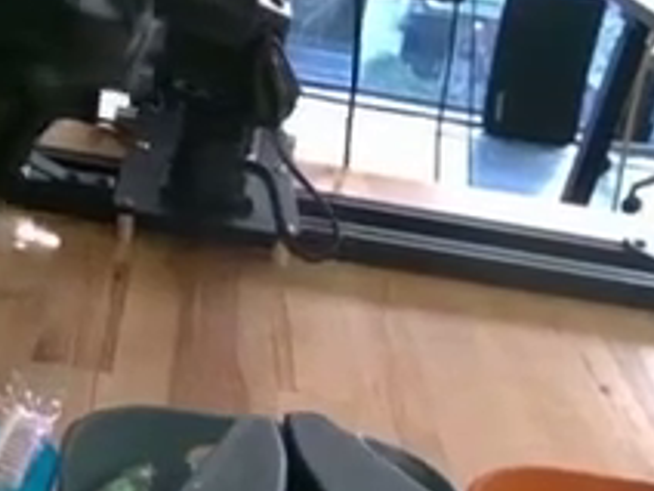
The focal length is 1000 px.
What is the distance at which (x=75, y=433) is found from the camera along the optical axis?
1.139ft

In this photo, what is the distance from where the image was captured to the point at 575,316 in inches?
27.88

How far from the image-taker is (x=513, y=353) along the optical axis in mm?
640

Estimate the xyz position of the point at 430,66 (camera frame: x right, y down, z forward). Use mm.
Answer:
(354, -639, 3650)

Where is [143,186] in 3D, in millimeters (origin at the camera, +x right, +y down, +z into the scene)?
(-128, -40, 676)

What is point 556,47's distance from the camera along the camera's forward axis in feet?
11.62

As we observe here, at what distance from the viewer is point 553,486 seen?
0.39m

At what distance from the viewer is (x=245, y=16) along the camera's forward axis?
0.61 m

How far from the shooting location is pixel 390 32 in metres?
3.60

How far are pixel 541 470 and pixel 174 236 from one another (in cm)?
35.7

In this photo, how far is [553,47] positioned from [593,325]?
2.98 metres

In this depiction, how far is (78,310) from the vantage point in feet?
1.85

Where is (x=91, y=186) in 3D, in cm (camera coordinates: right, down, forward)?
(-16.3, -4.0, 67.0)

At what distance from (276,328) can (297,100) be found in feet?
0.61

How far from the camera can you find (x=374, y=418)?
1.754 feet

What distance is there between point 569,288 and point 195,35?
32.1 centimetres
